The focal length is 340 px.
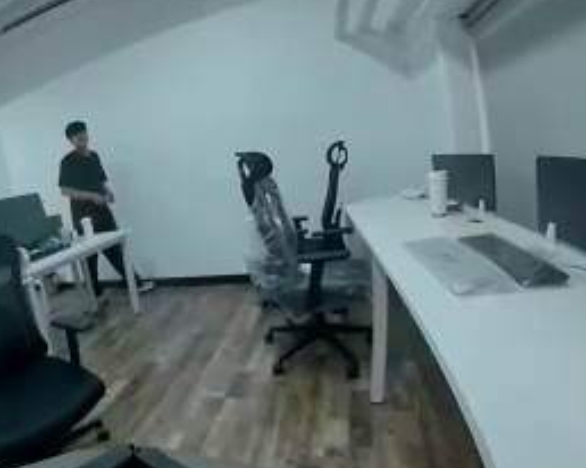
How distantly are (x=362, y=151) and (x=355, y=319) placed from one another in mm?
1378

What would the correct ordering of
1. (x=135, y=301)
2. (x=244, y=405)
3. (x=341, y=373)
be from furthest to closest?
(x=135, y=301)
(x=341, y=373)
(x=244, y=405)

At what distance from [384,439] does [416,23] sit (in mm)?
2575

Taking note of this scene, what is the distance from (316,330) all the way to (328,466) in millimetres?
877

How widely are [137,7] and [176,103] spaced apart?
107.5 centimetres

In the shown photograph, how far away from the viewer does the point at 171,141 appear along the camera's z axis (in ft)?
10.118

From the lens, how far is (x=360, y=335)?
7.360 feet

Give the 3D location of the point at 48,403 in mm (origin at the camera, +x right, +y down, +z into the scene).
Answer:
(-732, 545, 814)

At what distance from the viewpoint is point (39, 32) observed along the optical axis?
2.914 m

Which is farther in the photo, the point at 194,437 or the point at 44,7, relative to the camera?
the point at 44,7

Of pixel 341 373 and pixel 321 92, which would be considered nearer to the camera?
pixel 341 373

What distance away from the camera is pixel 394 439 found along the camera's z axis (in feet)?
4.370

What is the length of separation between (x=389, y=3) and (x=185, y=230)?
249.2 centimetres

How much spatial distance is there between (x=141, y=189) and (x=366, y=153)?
2.056m

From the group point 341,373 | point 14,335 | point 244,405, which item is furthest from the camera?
point 341,373

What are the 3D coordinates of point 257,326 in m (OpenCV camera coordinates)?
(-0.224, 0.645, 2.434)

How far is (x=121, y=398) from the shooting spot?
1537 millimetres

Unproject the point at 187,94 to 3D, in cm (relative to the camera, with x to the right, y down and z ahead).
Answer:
(-87.2, -130.0, 301.4)

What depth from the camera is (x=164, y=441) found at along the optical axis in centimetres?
125.6

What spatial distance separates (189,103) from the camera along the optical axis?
3022 mm

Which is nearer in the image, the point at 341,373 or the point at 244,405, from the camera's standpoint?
the point at 244,405

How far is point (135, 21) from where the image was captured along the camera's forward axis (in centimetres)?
290.5

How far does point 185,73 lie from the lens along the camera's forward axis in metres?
2.984
